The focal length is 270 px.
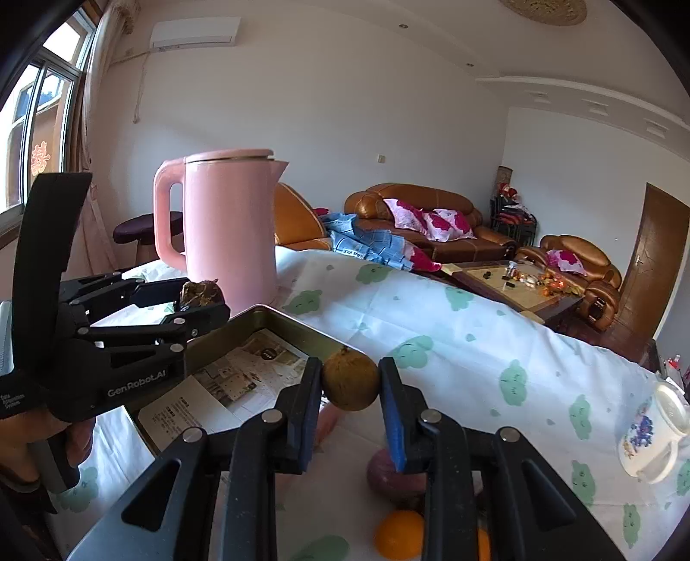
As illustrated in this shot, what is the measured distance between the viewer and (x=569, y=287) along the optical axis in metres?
1.601

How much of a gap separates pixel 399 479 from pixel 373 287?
0.920 feet

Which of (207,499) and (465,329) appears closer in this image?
(207,499)

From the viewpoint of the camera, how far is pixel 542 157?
9.432 ft

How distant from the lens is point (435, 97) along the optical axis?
2.523 meters

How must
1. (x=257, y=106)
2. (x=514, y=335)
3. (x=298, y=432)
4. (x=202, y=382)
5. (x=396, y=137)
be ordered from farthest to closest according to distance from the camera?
(x=396, y=137) > (x=257, y=106) > (x=514, y=335) > (x=202, y=382) > (x=298, y=432)

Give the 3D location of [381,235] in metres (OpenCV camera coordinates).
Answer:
(0.200, -0.378, 1.591)

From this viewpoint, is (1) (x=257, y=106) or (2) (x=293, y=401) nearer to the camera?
(2) (x=293, y=401)

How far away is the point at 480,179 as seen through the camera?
344.1cm

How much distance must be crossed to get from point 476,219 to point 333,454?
12.090ft

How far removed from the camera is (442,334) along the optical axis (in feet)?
1.105

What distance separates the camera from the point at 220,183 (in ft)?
0.856

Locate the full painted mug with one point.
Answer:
(651, 436)

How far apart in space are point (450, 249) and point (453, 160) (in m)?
1.681

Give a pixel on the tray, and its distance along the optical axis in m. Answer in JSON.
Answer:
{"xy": [242, 328], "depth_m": 0.292}

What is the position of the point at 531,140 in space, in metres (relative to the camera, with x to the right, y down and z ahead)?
(2.965, -2.527, 2.941)

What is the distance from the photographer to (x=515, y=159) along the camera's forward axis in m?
3.306

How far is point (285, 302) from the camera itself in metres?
0.405

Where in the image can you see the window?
(39, 130)

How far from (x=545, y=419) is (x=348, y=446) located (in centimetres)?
23.8
